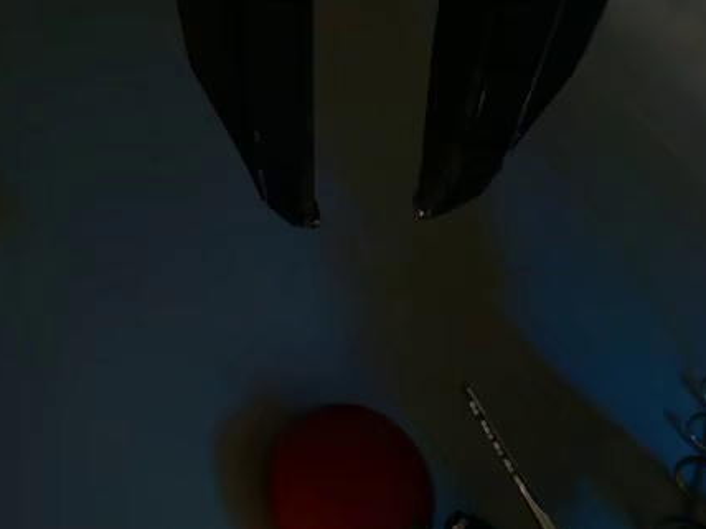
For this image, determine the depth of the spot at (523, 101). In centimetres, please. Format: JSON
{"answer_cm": 8}
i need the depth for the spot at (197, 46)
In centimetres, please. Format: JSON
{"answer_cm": 8}
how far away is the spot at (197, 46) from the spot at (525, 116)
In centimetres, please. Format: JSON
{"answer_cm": 4}
